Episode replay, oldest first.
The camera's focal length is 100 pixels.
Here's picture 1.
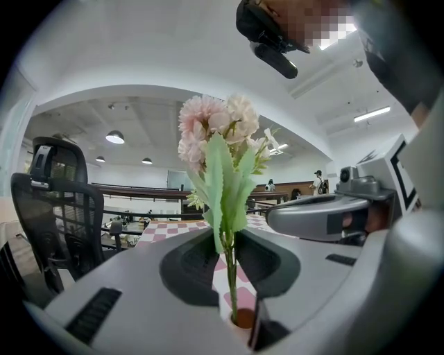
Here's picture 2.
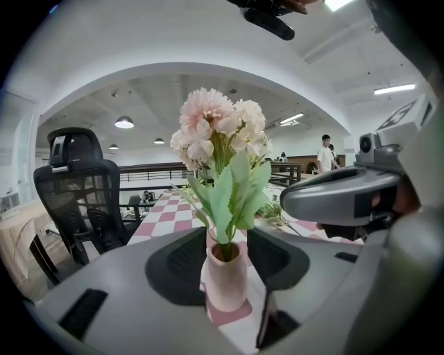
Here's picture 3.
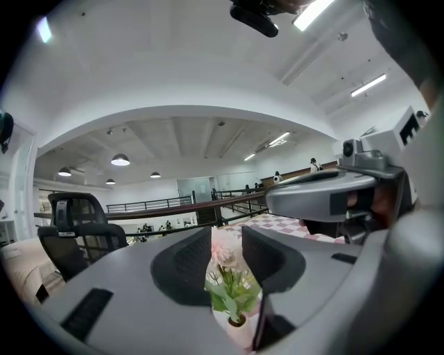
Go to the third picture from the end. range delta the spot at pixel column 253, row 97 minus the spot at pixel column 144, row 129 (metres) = -1.75
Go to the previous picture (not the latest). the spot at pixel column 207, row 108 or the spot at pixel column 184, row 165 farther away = spot at pixel column 184, row 165
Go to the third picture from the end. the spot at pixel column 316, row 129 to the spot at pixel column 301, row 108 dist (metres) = 0.98
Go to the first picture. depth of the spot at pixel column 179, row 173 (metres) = 5.39
